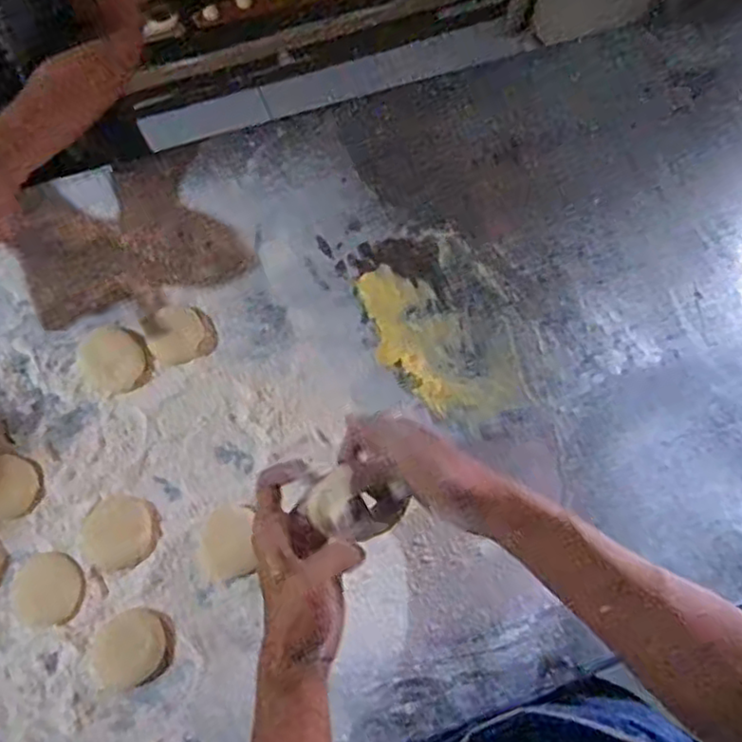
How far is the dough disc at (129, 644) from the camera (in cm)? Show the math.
Opposite edges: (128, 609), (128, 690)
True size ≈ 6.5 cm
Size in the image = 690 - 609 = 81 px
Focal length ≈ 670 px
Distance = focal length × true size / size in the image = 670 × 6.5 / 81 = 53.8 cm
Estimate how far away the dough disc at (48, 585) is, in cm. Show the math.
Opposite edges: (48, 552), (48, 627)
True size ≈ 6.3 cm
Size in the image = 627 - 552 = 75 px
Distance = focal length × true size / size in the image = 670 × 6.3 / 75 = 56.3 cm
